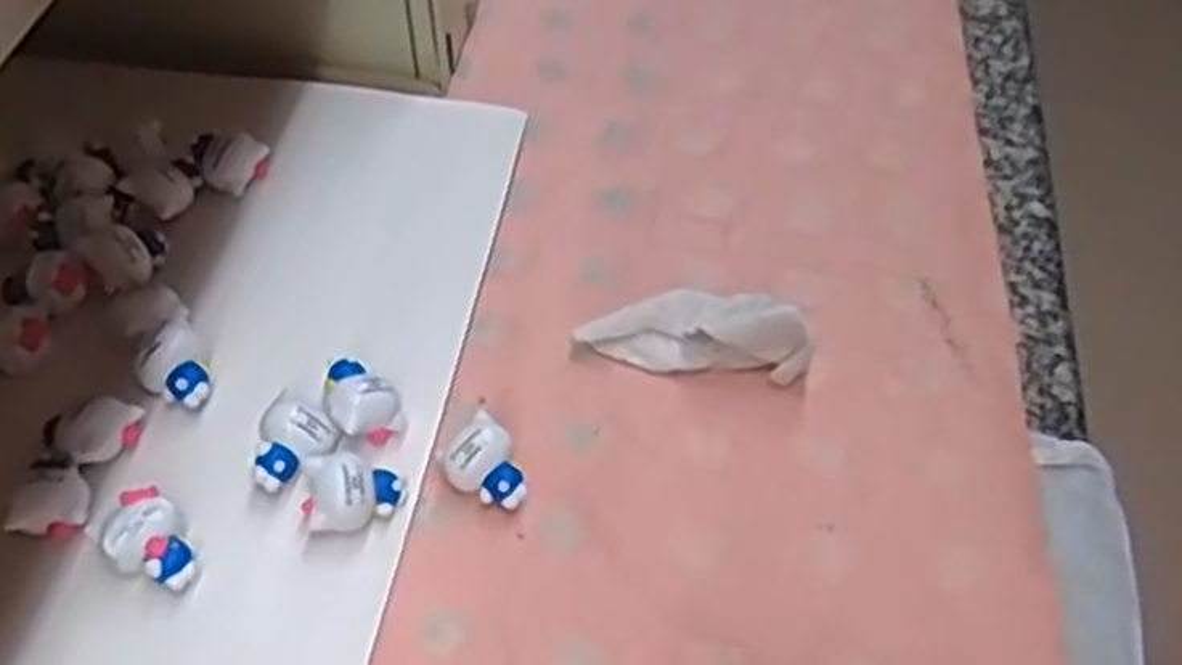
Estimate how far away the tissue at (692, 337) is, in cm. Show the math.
Edge pixels: (574, 329), (813, 352)
Actual size ≈ 9.2 cm
Size in pixels = √((813 − 574)² + (352 − 329)²) = 240 px
Focal length ≈ 1160 px
Depth = focal length × actual size / size in pixels = 1160 × 9.2 / 240 = 44.5 cm
